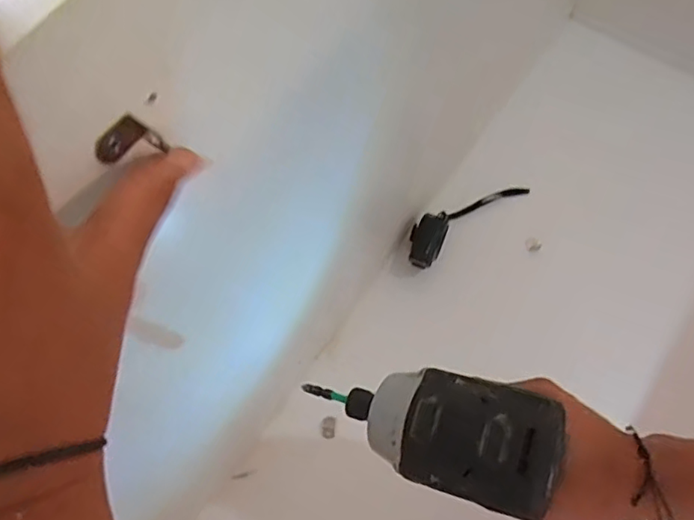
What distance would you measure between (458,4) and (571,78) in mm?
201

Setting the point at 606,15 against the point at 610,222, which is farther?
the point at 610,222

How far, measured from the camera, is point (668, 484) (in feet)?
1.069

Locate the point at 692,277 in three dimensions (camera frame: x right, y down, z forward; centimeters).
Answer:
(57.2, 2.9, 95.8)

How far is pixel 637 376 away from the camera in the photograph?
3.498 ft

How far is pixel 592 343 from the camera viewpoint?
1.061 m

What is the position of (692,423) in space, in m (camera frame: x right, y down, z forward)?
(0.628, 0.297, 1.053)

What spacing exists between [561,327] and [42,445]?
1035 millimetres

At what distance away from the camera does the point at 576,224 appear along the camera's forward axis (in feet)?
3.135

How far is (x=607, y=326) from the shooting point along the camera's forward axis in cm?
104.5

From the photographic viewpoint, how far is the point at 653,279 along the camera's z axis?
98.8 centimetres

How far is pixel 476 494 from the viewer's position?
289 millimetres

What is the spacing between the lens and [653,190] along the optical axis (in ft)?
2.938

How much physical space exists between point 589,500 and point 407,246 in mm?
428

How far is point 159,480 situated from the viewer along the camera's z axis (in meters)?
0.611

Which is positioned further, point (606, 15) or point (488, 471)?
point (606, 15)

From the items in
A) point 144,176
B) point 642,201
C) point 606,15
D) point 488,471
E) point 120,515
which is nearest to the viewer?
point 144,176

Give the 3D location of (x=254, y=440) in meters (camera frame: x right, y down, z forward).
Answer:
(-0.104, 0.204, 0.655)

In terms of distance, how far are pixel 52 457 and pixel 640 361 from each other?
109.7 cm

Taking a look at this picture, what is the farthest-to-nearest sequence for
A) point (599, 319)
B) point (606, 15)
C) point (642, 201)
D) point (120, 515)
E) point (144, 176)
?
point (599, 319) > point (642, 201) > point (606, 15) > point (120, 515) > point (144, 176)

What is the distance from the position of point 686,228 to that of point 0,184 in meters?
0.998

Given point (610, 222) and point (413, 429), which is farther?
point (610, 222)

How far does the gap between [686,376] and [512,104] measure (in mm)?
596
